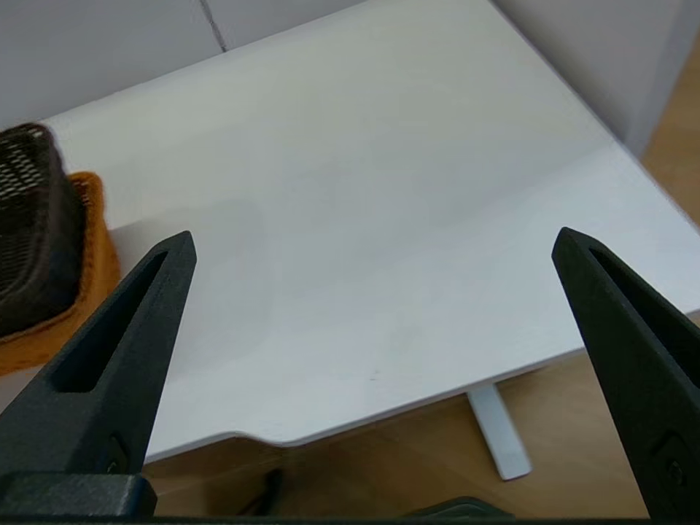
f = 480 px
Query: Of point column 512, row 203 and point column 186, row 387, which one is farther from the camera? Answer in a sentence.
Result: Of the two, point column 186, row 387 and point column 512, row 203, the farther is point column 512, row 203.
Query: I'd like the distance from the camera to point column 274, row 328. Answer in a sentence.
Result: The estimated depth of point column 274, row 328 from the camera is 362 millimetres.
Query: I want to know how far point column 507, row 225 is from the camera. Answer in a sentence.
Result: In camera coordinates, point column 507, row 225 has a depth of 408 millimetres.
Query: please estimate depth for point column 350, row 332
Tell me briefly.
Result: Point column 350, row 332 sits 361 millimetres from the camera.
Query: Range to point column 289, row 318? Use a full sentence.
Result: The distance between the camera and point column 289, row 318 comes out to 367 millimetres.
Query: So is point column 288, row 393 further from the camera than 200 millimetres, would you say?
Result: Yes
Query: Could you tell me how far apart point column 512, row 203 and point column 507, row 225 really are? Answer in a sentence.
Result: Point column 512, row 203 and point column 507, row 225 sit about 25 millimetres from each other.
